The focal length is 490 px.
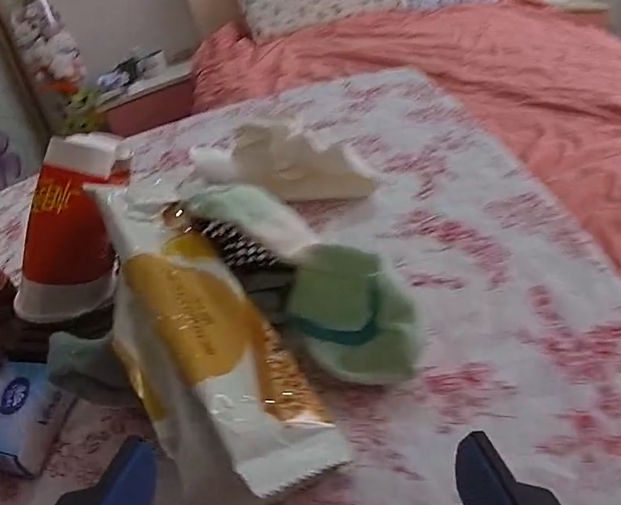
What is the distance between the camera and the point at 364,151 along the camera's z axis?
0.335 m

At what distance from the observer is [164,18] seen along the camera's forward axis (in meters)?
2.065

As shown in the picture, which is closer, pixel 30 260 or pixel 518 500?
pixel 518 500

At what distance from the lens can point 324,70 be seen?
1.377 m

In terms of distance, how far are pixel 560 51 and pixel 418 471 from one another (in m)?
1.502

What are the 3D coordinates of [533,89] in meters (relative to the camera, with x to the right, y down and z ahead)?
(0.516, -0.398, 1.035)

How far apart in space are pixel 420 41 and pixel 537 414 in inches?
61.10

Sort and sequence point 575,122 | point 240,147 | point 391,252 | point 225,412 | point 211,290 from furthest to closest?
point 575,122 > point 240,147 > point 391,252 > point 211,290 > point 225,412

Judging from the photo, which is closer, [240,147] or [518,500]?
[518,500]

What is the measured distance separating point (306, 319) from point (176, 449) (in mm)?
71

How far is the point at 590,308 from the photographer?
0.610 ft

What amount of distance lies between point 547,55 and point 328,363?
141.3 cm

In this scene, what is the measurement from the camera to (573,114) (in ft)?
2.994

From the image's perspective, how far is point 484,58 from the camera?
126.2 cm

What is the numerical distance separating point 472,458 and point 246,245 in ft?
0.437

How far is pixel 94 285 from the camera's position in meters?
0.222

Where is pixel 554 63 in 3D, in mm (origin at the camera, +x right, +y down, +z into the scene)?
(667, -544, 1180)

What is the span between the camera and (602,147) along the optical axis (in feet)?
2.548

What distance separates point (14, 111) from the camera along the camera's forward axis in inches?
73.72

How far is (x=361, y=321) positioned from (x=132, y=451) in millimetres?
101

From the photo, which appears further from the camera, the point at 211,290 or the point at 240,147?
the point at 240,147

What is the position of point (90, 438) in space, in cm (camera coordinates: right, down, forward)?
(-9.5, 7.7, 18.5)

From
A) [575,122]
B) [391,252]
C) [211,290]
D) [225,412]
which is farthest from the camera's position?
[575,122]
